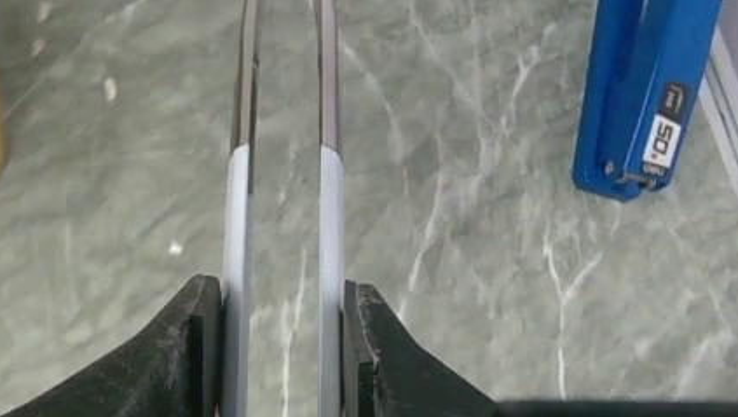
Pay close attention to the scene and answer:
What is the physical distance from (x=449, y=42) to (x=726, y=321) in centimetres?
18.5

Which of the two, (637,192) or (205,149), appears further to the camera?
(637,192)

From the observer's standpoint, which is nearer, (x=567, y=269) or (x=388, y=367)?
(x=388, y=367)

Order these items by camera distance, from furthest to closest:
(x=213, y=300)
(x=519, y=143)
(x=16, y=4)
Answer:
(x=519, y=143) > (x=16, y=4) > (x=213, y=300)

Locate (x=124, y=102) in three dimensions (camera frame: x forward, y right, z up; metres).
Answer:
(0.292, -0.097, 0.042)

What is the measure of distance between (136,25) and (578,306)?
224mm

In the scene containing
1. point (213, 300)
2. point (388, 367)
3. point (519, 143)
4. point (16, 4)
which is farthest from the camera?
point (519, 143)

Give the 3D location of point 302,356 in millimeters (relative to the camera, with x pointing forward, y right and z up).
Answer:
(304, -27, -59)

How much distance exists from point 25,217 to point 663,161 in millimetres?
256

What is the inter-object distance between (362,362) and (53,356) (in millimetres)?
215

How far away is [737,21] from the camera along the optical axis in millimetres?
403

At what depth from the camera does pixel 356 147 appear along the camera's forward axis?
0.32 m

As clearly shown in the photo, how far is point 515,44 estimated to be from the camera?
34.7 cm

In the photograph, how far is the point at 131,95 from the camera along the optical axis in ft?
0.96

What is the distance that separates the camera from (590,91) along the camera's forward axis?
351 mm

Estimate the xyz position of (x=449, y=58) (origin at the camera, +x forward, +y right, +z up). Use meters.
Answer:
(0.336, 0.035, 0.066)

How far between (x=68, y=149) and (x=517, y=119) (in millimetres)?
192

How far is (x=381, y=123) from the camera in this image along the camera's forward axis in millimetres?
324

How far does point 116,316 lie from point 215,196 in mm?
60

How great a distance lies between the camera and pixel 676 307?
358 mm

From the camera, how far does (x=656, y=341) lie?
354 mm

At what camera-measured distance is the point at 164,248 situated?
0.29 meters

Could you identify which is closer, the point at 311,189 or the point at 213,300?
the point at 213,300
